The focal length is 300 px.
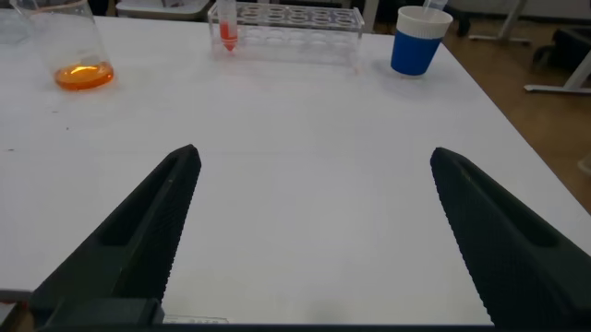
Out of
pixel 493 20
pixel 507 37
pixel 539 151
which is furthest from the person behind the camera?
pixel 493 20

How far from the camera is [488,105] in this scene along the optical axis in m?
0.437

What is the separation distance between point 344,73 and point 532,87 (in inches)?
86.45

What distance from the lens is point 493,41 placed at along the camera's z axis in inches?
105.62

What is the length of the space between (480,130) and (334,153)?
208 mm

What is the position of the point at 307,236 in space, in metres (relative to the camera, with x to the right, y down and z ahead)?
(0.012, 0.059, 0.264)

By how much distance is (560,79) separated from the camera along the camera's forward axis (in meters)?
2.194

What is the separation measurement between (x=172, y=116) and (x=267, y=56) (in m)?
0.209

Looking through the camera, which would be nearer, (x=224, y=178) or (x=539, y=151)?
(x=224, y=178)

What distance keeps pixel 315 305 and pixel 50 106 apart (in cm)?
40.9

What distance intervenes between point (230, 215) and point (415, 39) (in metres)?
0.370

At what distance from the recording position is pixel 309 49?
0.500 m

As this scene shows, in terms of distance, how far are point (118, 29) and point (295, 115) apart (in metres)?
0.438

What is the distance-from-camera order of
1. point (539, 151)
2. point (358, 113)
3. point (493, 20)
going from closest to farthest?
1. point (358, 113)
2. point (539, 151)
3. point (493, 20)

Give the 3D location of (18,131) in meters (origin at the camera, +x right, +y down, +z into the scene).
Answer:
(-0.319, -0.044, 0.344)

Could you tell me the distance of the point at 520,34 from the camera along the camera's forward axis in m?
2.876

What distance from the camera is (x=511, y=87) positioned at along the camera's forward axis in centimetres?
206.8

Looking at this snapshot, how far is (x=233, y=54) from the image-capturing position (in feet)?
1.685

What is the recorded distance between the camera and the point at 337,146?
13.98 inches

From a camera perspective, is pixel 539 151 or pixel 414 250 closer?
pixel 414 250

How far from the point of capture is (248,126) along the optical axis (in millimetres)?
374

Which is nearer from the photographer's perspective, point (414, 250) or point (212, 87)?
point (414, 250)

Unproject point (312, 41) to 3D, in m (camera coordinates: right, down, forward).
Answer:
(0.031, -0.208, 0.486)
